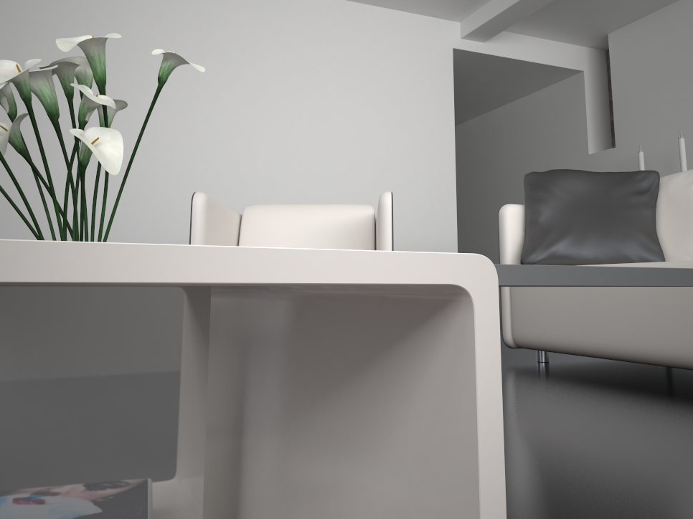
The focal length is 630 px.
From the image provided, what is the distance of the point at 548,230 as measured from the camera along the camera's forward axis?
102 inches

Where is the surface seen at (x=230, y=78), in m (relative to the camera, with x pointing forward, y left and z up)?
(4.32, 0.81, 1.27)

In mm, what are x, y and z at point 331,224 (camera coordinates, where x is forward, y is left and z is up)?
(2950, 72, 163)

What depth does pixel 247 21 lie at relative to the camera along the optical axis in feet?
14.4

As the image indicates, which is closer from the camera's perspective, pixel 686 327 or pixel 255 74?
pixel 686 327

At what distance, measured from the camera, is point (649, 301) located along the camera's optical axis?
6.67ft

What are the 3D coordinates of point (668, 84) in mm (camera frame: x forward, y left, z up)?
(4767, -2510, 1355)

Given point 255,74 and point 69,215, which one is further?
point 255,74

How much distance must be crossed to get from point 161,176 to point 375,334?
13.0 feet

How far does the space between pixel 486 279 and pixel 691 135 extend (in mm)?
5036

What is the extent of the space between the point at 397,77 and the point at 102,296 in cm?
453

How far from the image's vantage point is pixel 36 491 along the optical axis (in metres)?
0.57

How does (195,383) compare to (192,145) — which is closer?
(195,383)

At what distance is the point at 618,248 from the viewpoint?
2.48m

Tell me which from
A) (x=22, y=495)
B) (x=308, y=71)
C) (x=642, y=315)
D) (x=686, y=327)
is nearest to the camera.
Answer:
(x=22, y=495)

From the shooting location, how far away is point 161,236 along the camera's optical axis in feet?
13.5

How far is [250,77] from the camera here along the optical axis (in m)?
4.38

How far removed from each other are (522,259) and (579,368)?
0.47 meters

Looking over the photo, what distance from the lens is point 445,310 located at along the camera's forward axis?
341 millimetres

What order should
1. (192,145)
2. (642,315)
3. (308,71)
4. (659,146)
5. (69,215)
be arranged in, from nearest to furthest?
(642,315)
(69,215)
(192,145)
(308,71)
(659,146)

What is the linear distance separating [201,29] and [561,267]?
4261 mm

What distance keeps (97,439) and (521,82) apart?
19.5 ft

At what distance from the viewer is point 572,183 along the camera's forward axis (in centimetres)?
268
